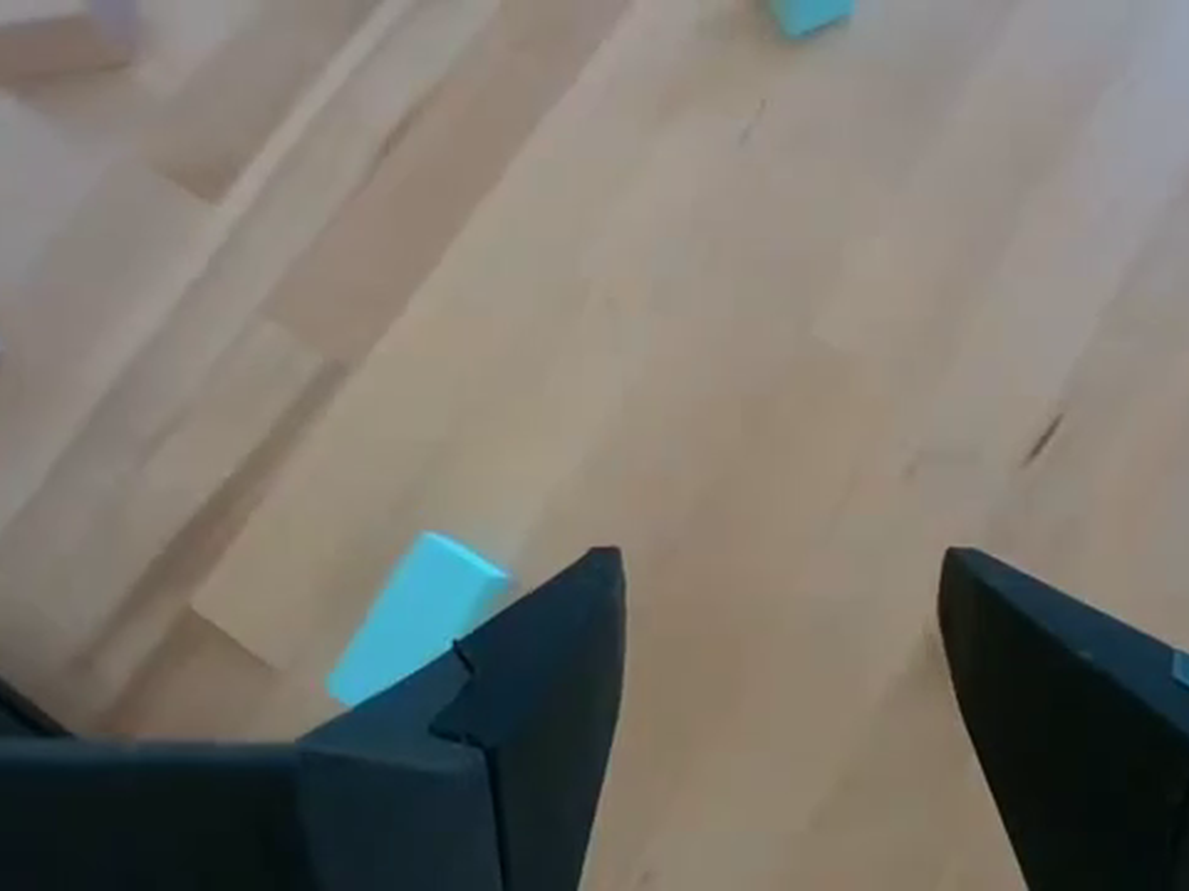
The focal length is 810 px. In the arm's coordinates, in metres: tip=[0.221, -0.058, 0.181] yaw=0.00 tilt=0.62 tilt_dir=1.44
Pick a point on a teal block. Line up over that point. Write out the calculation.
Teal block: at (414, 617)
Where the gripper would land: (680, 642)
Offset right in the picture ≈ -0.091 m
Offset up in the picture ≈ 0.008 m
Picture right, in the arm's axes = (cos(yaw), sin(yaw)) = (cos(0.00), sin(0.00)) = (1.000, 0.000)
Picture up, in the arm's axes = (-sin(yaw), cos(yaw)) = (0.000, 1.000)
Move = offset right × picture right + offset up × picture up = -0.091 × (1.000, 0.000) + 0.008 × (0.000, 1.000) = (-0.091, 0.008) m
New position = tip + move = (0.221, -0.058) + (-0.091, 0.008) = (0.130, -0.050) m
Length of the move = √((-0.091)² + 0.008²) = 0.091 m
Already lined up (within 0.02 m)? 0.091 ≥ 0.02, so no
